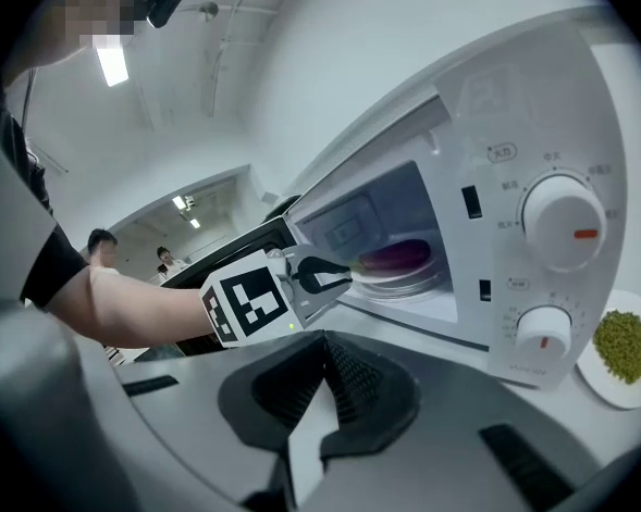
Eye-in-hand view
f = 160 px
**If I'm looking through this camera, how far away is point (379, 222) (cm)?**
That's 48.1 cm.

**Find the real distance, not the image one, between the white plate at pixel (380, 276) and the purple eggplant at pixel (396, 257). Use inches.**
Approximately 1.9 in.

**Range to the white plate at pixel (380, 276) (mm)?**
That's 292 mm.

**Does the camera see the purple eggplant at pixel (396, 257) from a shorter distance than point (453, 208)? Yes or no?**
no

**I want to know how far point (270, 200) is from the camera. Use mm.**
It's about 2523 mm away.

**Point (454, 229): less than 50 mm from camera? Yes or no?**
no

